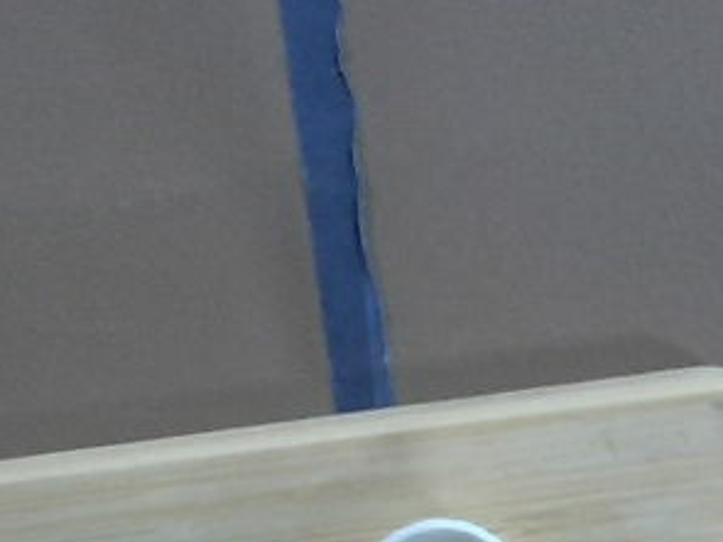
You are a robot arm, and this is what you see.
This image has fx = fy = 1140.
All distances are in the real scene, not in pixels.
(1) need distance point <704, 209> to point <616, 197>
A rough figure will do.
Solution: about 14 mm
(2) please estimate depth for point <655, 501>
A rough figure will do.
Solution: about 160 mm
(3) What depth does the camera see point <655, 116> at? A rough figure will do.
Solution: about 178 mm
